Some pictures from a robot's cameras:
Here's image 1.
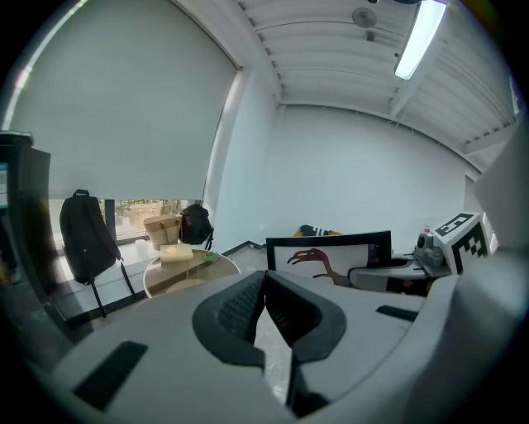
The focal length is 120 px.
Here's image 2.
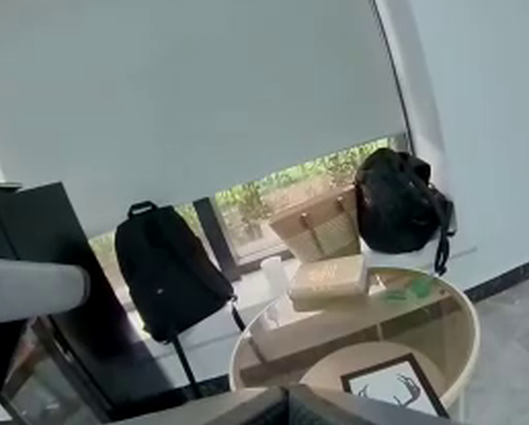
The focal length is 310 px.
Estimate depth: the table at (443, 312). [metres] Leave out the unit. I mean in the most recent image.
0.70
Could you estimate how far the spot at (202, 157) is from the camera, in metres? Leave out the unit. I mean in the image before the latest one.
1.26
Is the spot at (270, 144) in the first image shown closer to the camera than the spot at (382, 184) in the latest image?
No
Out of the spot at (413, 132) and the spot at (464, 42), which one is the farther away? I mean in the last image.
spot at (413, 132)
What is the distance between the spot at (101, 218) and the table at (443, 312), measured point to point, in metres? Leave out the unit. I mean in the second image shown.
1.37
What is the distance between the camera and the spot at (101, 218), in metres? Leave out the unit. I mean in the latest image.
1.32
